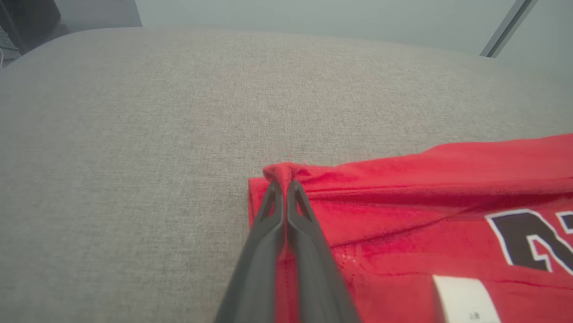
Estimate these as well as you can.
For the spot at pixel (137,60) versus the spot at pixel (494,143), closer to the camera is the spot at pixel (494,143).
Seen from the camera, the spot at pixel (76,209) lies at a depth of 4.9 inches.
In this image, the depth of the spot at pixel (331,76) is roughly 9.0 inches.
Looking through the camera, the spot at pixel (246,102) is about 7.5 inches away.
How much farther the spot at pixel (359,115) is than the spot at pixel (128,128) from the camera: 1.1 inches.
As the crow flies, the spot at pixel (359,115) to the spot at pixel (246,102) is 3.8 inches.
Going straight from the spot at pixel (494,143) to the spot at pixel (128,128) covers 11.2 inches.
